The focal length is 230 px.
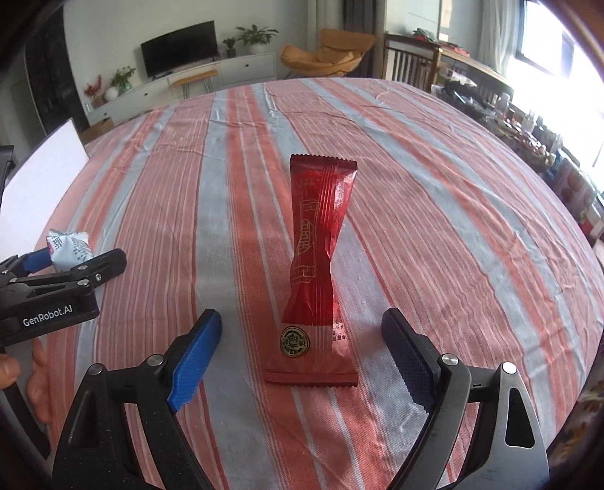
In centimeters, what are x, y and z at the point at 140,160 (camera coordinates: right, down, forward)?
(-21.1, -11.8, 24.1)

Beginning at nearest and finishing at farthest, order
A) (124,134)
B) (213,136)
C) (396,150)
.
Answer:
1. (396,150)
2. (213,136)
3. (124,134)

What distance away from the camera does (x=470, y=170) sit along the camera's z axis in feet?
0.685

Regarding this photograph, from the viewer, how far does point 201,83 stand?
1907 mm

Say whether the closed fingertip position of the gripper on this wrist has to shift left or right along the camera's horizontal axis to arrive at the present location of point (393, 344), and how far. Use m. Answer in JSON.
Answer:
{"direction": "right", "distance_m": 0.043}

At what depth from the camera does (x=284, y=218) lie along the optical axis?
0.536 feet

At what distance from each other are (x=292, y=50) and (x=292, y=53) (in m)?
0.043

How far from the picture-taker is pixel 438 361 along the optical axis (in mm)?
66

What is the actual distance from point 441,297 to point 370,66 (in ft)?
8.585

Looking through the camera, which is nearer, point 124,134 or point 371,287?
point 371,287

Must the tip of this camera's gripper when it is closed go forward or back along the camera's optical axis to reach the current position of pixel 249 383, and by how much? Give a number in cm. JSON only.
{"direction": "back", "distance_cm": 3.0}

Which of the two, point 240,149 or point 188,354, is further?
point 240,149

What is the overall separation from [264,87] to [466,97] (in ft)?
2.228

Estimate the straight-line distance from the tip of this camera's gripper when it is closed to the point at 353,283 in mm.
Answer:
35

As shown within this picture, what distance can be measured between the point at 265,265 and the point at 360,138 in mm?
190

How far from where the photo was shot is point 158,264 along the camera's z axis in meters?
0.143

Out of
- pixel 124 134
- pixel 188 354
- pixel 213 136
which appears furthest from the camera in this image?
pixel 124 134

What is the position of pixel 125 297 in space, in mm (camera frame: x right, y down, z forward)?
(-120, 33, 126)

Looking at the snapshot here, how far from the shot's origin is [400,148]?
227 millimetres

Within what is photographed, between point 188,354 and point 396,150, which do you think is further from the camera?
point 396,150

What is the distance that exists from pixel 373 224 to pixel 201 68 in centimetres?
276.6

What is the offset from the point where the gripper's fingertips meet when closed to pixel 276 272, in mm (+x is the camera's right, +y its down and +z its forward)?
(-15, -23, 8)

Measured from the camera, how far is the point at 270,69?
2038 millimetres

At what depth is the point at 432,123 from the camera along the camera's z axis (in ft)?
0.950

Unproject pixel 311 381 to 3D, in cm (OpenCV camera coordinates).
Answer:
(0.5, 6.0, 9.4)

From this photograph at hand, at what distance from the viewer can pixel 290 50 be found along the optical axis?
1468 millimetres
